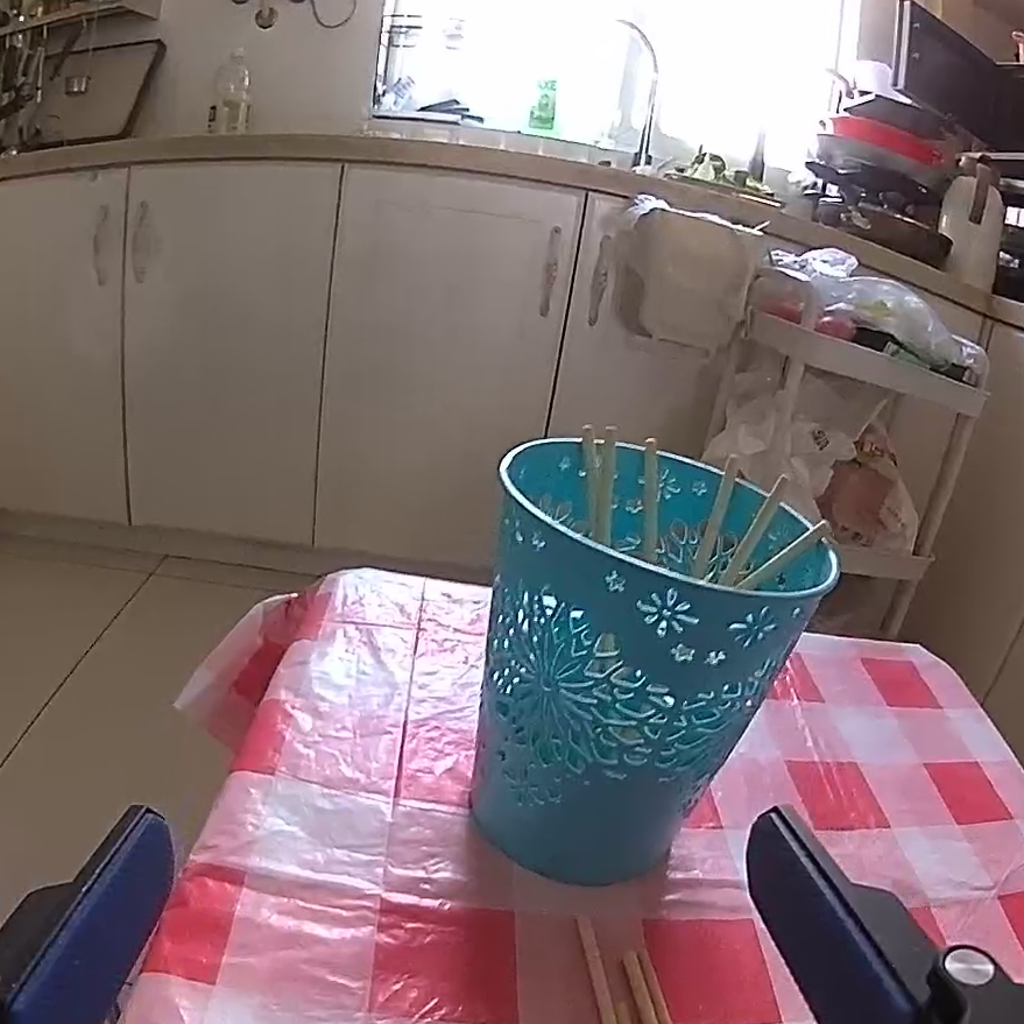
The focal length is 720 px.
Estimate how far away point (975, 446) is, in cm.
97.2
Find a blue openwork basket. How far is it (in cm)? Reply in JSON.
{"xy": [626, 682], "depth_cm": 22.9}
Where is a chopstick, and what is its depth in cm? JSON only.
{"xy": [587, 934], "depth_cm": 26.9}
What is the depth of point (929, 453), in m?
0.98
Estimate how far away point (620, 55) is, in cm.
124.1
